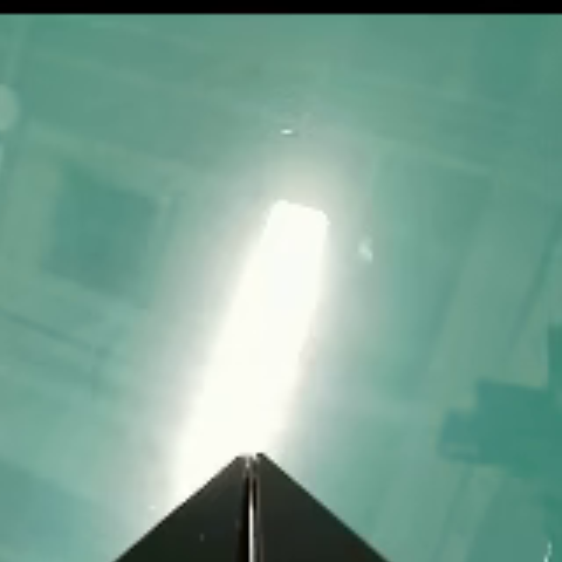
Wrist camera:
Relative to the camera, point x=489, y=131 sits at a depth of thirty-five centimetres.
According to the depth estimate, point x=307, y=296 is thirty-seven centimetres from the camera.
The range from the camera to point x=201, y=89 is thirty-nine centimetres.
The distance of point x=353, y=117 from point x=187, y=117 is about eight centimetres.
